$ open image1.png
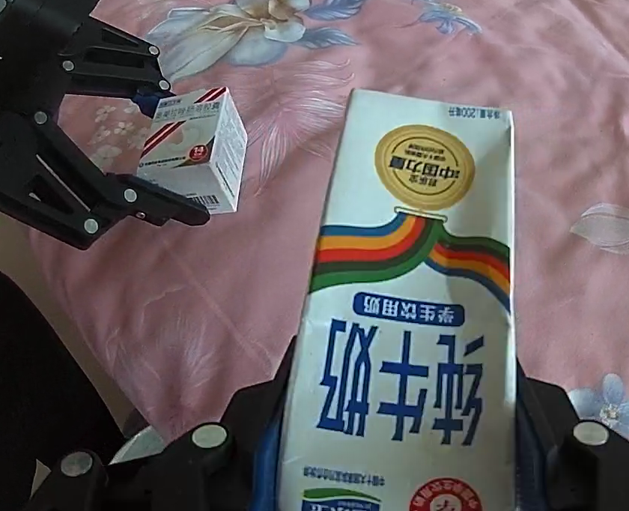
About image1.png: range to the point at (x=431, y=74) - 367 millimeters.
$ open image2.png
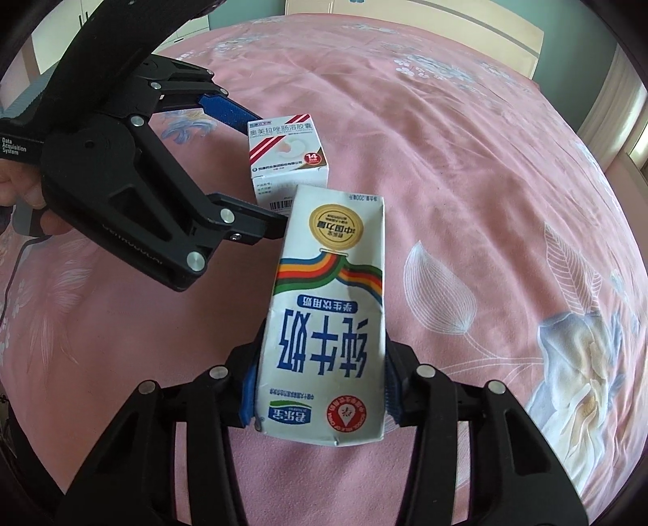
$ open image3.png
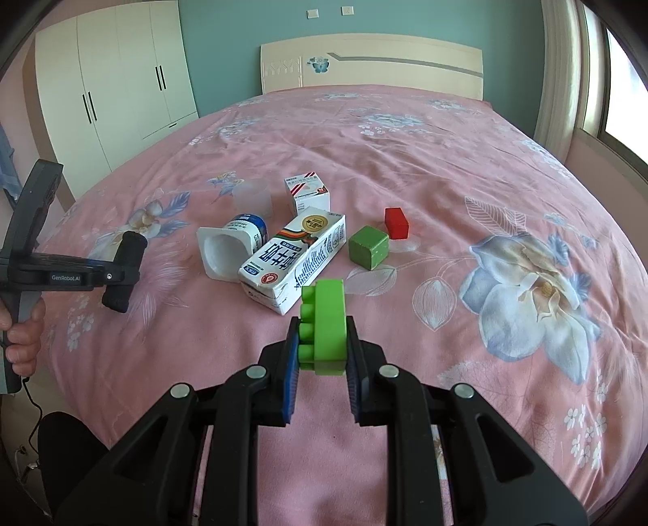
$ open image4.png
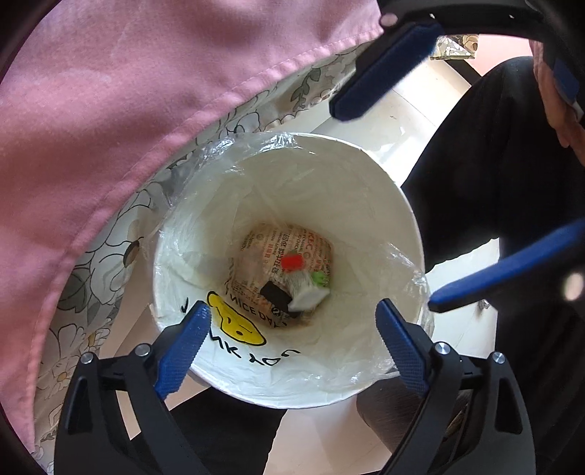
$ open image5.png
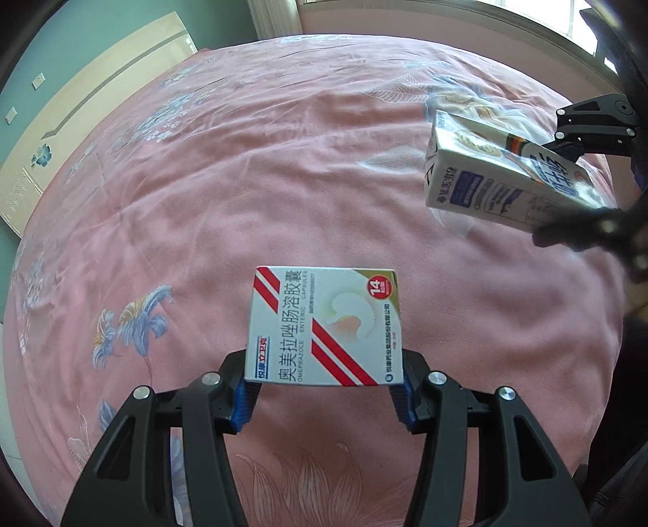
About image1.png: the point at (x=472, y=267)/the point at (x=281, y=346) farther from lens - The point at (x=281, y=346).
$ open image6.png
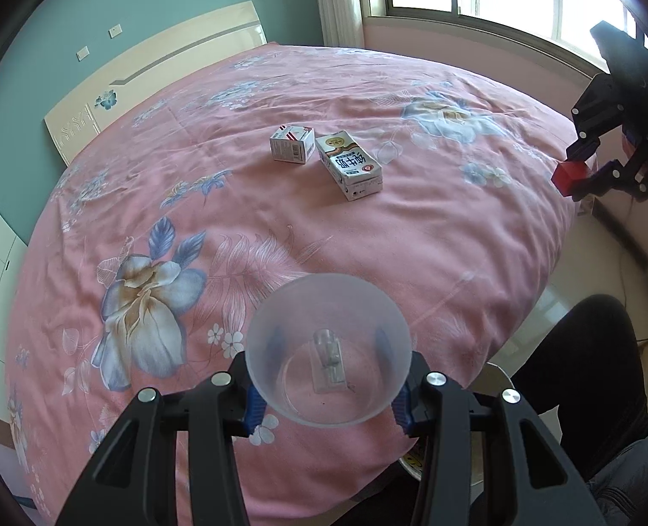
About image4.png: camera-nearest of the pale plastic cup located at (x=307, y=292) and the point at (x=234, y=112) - The point at (x=234, y=112).
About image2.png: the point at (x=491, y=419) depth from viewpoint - 48 millimeters.
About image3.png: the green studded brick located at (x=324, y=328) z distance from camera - 102 millimeters.
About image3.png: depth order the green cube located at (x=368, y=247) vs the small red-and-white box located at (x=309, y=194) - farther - The small red-and-white box.
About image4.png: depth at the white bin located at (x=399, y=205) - 197 millimeters.
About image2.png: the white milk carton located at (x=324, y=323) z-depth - 95 millimeters.
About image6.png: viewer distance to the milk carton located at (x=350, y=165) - 301 millimeters.
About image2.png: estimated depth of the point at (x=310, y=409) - 77 millimeters.
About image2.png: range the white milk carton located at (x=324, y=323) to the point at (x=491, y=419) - 70 millimeters.
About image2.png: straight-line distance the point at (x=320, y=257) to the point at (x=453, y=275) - 91 millimeters.
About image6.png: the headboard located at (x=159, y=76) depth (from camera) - 1209 millimeters.
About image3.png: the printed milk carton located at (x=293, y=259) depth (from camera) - 222 millimeters.
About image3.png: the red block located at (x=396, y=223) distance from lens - 271 millimeters.
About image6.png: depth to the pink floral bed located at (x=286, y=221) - 305 millimeters.
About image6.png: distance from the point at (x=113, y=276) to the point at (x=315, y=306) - 382 millimeters.
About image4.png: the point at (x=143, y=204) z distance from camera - 143 millimeters.
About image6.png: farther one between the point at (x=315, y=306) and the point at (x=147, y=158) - The point at (x=147, y=158).
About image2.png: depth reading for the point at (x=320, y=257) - 108 millimeters.
